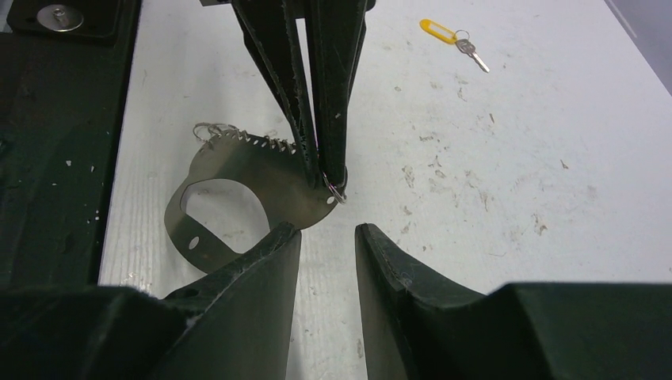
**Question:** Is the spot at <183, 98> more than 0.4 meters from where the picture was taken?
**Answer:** Nope

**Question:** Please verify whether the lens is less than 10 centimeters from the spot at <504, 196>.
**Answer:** Nope

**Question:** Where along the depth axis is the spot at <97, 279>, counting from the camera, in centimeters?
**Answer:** 20.4 centimeters or so.

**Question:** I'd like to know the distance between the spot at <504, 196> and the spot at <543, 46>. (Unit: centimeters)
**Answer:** I get 28.1 centimeters.

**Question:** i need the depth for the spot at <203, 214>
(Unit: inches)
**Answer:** About 9.3 inches from the camera.

